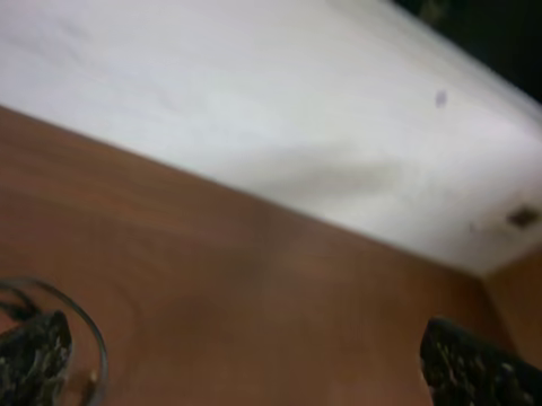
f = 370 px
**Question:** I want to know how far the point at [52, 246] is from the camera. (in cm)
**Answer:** 45.8 cm.

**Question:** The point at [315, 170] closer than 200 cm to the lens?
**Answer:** Yes.

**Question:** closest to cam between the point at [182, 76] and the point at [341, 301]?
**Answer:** The point at [182, 76].

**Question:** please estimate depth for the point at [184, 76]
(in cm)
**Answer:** 53.5 cm.

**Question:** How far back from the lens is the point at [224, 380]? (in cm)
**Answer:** 47.4 cm.

